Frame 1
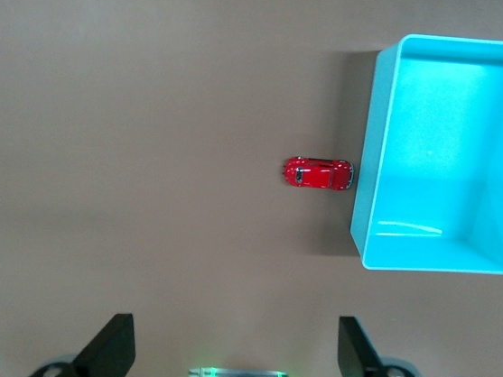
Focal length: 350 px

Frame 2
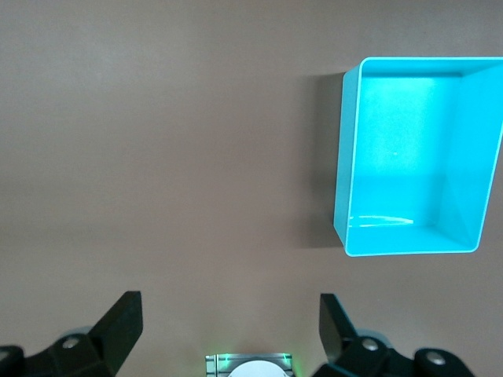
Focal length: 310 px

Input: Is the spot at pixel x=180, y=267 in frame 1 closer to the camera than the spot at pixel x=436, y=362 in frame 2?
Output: no
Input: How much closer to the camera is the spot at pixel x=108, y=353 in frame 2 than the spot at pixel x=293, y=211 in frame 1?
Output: 43.9 cm
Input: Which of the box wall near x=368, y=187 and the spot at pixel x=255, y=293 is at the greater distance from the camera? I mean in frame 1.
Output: the spot at pixel x=255, y=293
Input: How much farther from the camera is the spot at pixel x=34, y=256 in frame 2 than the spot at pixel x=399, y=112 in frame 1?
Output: 7.8 cm
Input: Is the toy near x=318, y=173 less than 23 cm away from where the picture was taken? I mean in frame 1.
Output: no
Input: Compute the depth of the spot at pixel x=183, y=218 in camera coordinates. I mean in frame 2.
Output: 57.2 cm
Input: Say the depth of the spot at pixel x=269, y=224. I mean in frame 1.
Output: 56.2 cm
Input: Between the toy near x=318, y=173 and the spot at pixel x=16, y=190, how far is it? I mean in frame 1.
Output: 46.3 cm
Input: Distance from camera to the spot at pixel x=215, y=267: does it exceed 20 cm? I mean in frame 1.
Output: yes
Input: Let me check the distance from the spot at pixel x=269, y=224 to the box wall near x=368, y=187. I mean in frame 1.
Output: 16.9 cm
